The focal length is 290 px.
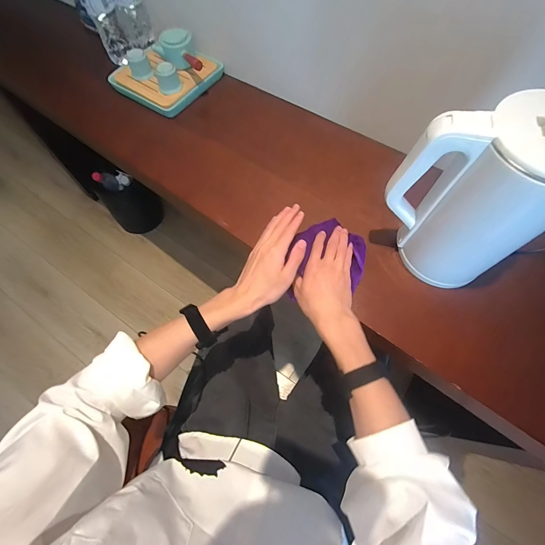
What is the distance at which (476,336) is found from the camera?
46.6 cm

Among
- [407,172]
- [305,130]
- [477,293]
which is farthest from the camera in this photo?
[305,130]

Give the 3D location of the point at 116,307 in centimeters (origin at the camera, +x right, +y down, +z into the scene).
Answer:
(-70.4, 15.6, 131.9)

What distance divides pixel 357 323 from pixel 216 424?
295 mm

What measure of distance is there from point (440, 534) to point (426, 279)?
0.347 meters

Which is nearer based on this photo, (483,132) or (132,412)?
(483,132)

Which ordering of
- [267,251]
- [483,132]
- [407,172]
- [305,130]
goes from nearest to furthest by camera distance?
[483,132] < [407,172] < [267,251] < [305,130]

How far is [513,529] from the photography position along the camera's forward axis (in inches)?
35.75

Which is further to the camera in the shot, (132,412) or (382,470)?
(132,412)

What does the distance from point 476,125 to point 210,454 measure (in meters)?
0.549

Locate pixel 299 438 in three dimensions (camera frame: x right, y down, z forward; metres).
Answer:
(0.051, 0.310, 0.547)

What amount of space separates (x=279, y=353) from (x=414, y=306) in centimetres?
72.7

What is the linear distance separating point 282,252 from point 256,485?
12.75 inches

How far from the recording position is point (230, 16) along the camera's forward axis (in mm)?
691

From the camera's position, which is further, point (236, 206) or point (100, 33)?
point (100, 33)

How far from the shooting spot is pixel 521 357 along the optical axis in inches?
17.82

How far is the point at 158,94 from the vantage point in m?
0.676

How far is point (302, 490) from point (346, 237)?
15.14 inches

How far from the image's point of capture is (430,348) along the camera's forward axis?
47.2 cm

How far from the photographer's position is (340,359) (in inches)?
14.95

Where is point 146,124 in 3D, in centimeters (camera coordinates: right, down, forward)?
(-27.9, -32.8, 64.8)

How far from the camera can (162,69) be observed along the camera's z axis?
64.8 centimetres

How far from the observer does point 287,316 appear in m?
1.147
